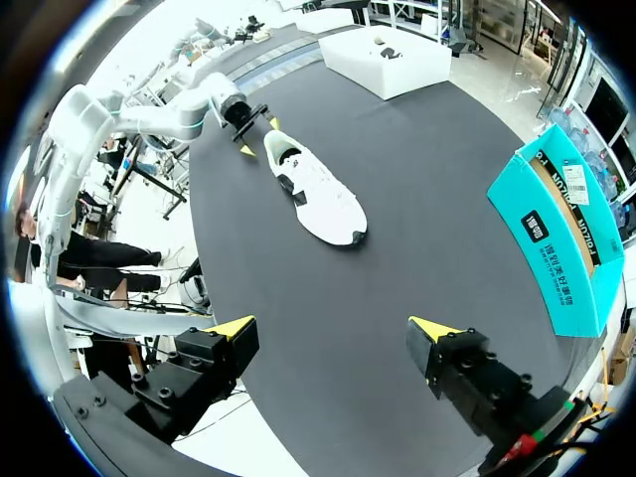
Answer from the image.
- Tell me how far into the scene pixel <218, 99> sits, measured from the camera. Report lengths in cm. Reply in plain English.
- From where the picture was taken, pixel <218, 99> is about 43.4 cm away.
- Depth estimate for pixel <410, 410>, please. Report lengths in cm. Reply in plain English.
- Pixel <410, 410> lies at roughly 28.5 cm from the camera.
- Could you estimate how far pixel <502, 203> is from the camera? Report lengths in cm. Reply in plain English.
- The distance between the lens and pixel <502, 203> is 32.4 cm.
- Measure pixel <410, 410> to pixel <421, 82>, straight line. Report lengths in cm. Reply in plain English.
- Straight-line distance, pixel <410, 410> to pixel <421, 82>: 86.8 cm.
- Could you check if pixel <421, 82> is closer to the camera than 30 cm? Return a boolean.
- false
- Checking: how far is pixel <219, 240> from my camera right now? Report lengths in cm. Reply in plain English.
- In camera coordinates, pixel <219, 240> has a depth of 48.2 cm.
